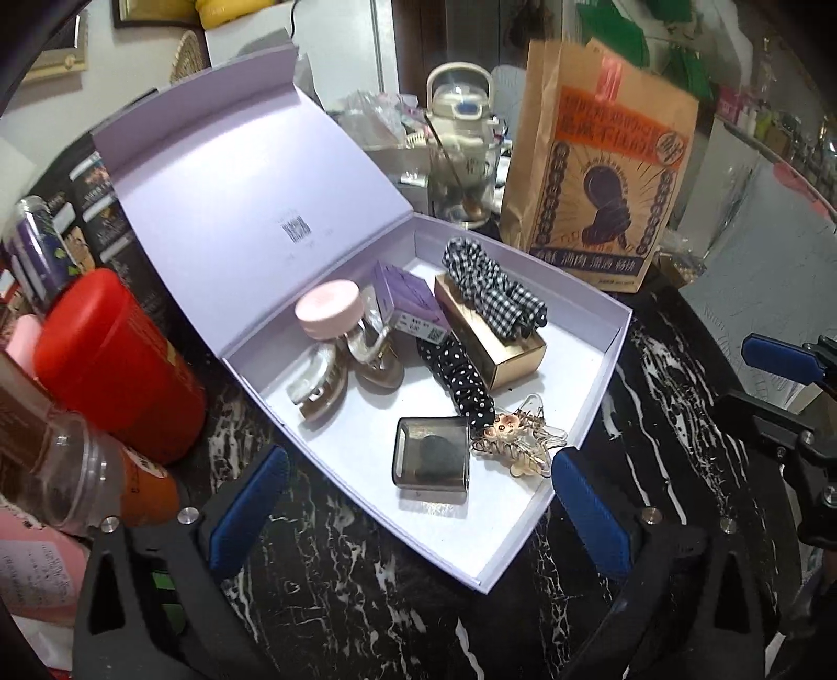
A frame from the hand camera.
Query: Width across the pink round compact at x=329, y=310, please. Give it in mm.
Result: Roughly 47mm.
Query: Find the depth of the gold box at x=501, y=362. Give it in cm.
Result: 20.8cm.
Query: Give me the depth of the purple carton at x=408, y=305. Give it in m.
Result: Somewhere near 0.222m.
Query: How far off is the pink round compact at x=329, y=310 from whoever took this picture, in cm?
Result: I'd say 21.5cm.
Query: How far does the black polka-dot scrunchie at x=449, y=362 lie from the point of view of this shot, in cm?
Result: Estimated at 23.1cm.
